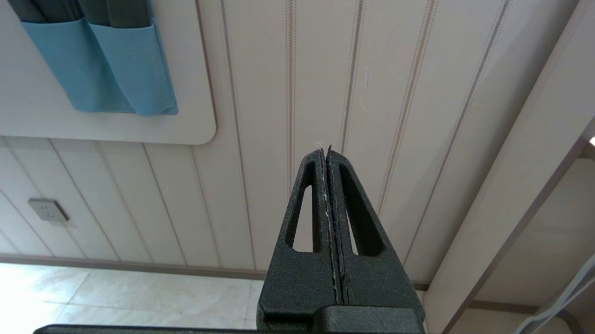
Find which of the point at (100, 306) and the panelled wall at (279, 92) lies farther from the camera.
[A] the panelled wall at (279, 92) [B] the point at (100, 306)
[B]
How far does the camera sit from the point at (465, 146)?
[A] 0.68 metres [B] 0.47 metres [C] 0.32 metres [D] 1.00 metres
[A]
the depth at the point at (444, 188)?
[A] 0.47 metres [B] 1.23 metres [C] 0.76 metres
[C]
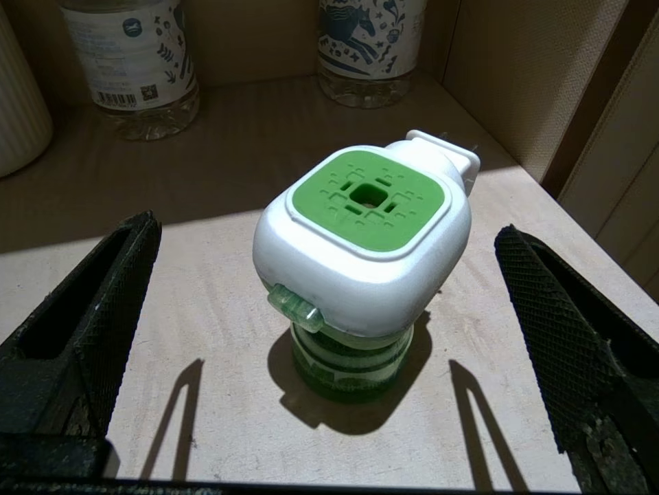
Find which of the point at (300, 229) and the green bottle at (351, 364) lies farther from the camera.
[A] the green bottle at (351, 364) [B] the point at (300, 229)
[A]
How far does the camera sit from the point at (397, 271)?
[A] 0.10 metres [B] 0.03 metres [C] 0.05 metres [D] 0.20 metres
[A]
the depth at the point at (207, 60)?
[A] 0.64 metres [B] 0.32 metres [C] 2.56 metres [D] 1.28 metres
[B]
